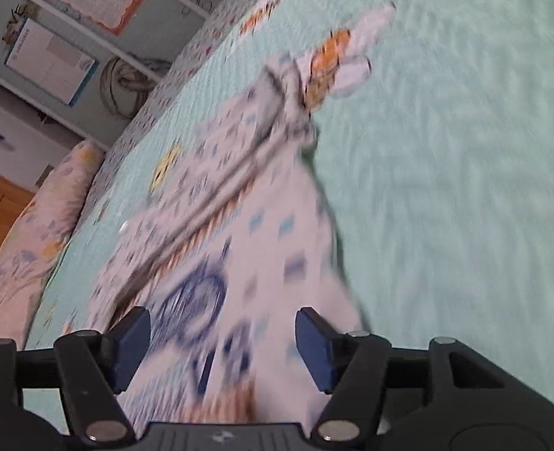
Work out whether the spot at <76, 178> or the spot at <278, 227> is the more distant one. The farther one is the spot at <76, 178>.
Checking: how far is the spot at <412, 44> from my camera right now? Close to 22.6 cm.
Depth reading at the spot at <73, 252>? Looks like 100.6 cm.
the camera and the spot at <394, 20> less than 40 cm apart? yes
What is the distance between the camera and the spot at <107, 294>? Maybe 45.5 cm.
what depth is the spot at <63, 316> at That's 70.1 cm.
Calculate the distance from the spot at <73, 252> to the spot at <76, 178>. Close to 71.3 cm.
